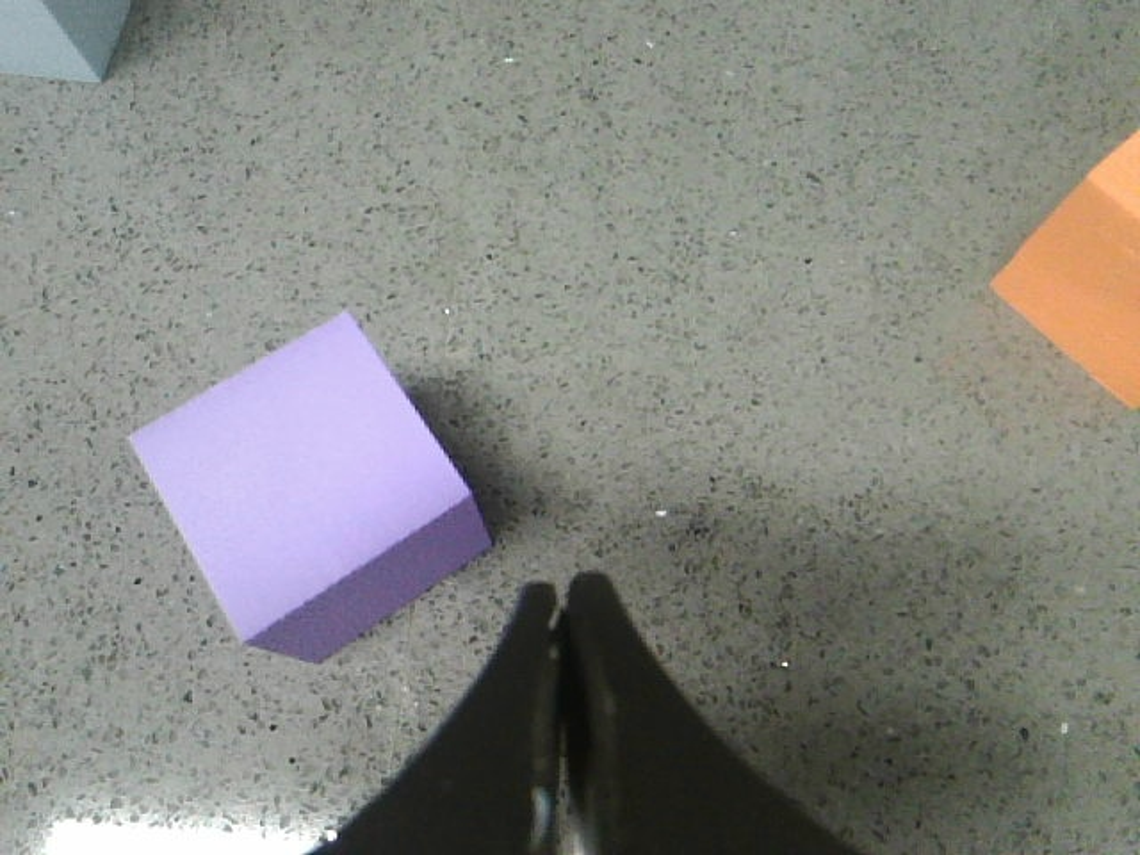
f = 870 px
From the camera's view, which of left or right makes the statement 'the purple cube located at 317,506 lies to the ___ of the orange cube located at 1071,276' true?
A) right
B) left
B) left

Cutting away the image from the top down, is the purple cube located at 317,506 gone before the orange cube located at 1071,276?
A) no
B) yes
A) no

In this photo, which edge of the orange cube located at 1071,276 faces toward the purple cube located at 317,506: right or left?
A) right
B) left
B) left

